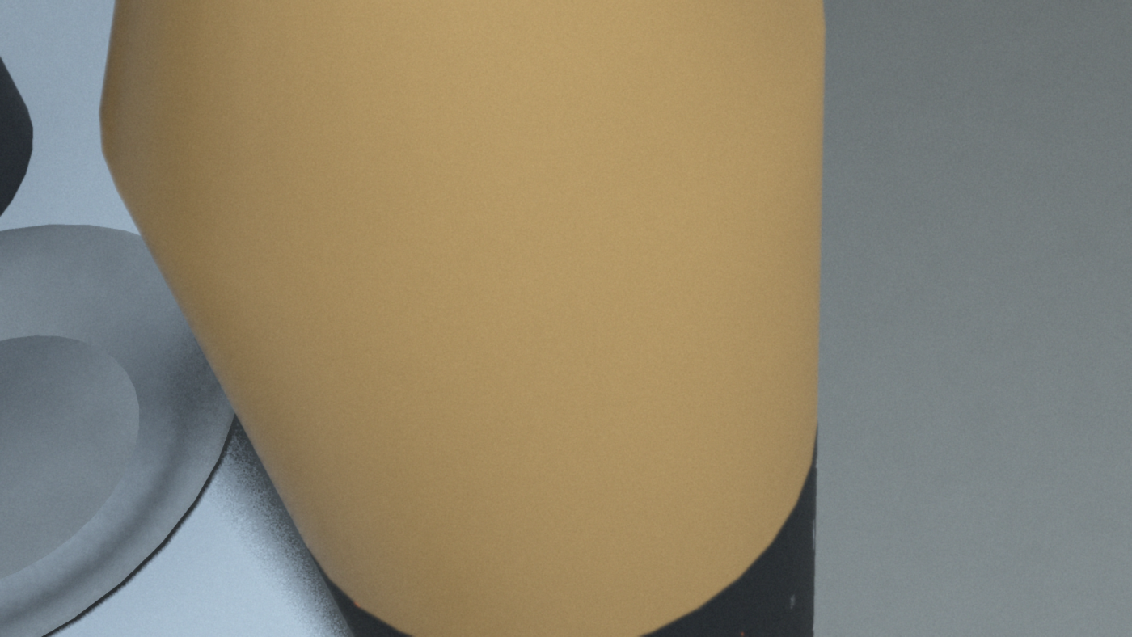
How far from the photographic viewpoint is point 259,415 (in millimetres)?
165

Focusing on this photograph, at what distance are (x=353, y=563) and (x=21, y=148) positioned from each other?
1.304 ft

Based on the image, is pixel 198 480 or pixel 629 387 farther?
pixel 198 480

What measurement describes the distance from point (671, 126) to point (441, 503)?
0.186ft

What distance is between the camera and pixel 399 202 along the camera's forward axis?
129 millimetres

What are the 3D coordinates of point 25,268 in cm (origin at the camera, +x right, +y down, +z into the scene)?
(-19.0, -1.7, 46.8)

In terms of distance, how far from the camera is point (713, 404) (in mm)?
161

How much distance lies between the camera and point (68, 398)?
0.439m

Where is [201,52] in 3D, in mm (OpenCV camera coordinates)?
(-36, -26, 131)

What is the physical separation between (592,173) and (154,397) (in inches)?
13.07

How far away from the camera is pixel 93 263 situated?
0.463 m

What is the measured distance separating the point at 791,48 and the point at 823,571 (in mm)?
1043

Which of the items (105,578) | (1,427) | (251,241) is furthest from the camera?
(1,427)

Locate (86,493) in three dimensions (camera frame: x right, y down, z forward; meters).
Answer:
(-0.148, 0.054, 0.412)

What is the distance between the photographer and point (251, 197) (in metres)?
0.134

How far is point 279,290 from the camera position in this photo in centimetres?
13.6

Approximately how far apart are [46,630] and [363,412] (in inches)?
10.07

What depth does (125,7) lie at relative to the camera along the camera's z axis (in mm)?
142

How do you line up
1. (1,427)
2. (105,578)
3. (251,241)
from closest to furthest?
(251,241) → (105,578) → (1,427)

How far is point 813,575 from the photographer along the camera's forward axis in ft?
0.799

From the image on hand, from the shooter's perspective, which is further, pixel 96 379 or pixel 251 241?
pixel 96 379

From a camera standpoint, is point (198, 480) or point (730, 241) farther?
point (198, 480)

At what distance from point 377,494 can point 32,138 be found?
16.99 inches
